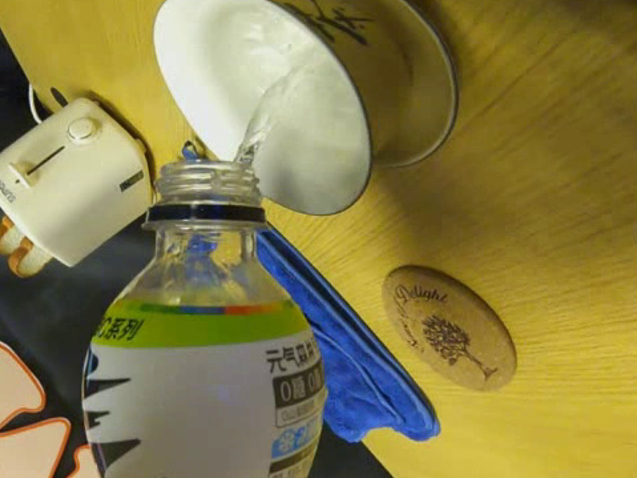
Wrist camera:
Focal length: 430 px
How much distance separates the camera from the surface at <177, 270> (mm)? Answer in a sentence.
The surface at <177, 270> lies at roughly 81 millimeters from the camera.
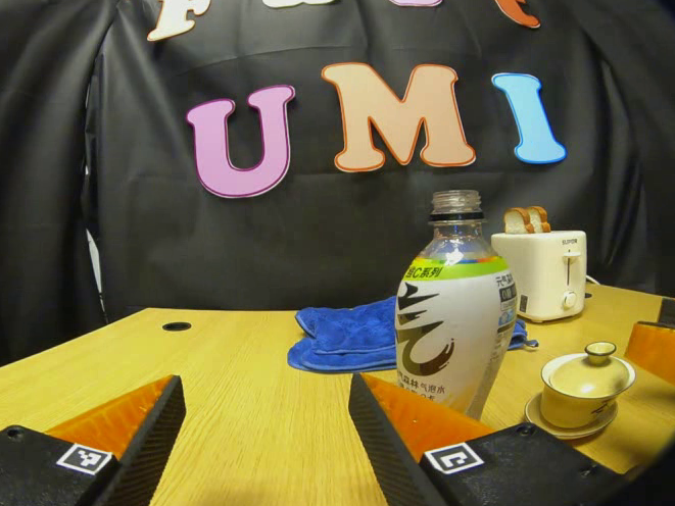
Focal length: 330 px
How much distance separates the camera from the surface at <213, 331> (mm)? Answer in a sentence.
The surface at <213, 331> lies at roughly 448 millimeters from the camera.
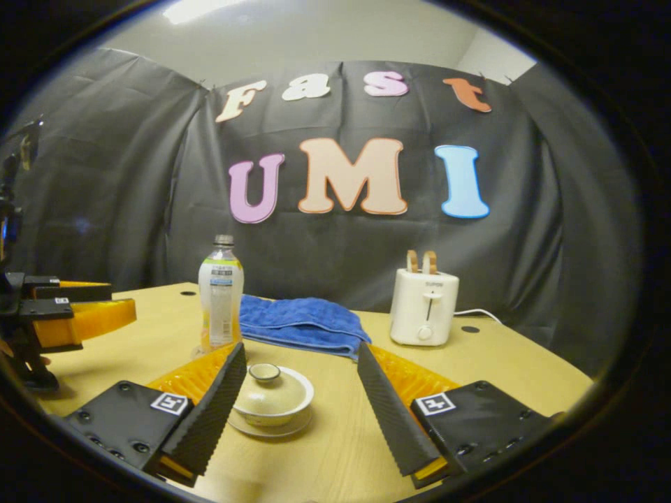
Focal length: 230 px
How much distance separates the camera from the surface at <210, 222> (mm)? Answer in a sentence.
The surface at <210, 222> lies at roughly 904 millimeters from the camera.
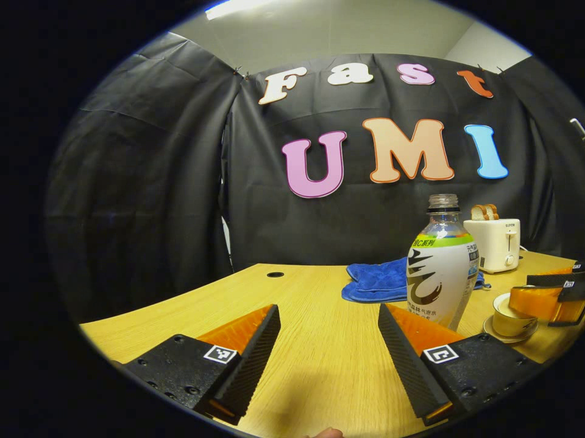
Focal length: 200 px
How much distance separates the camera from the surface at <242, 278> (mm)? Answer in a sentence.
The surface at <242, 278> lies at roughly 491 millimeters from the camera.
